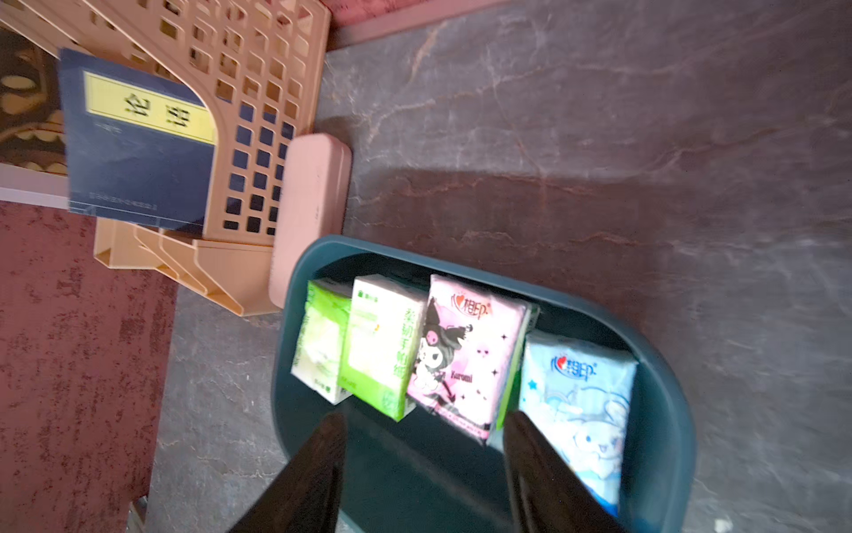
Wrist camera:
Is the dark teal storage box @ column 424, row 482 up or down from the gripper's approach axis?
down
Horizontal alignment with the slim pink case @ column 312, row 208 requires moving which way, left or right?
left
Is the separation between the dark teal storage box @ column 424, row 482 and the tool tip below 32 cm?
yep
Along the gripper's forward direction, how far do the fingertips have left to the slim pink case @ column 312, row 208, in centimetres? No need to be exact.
21 cm
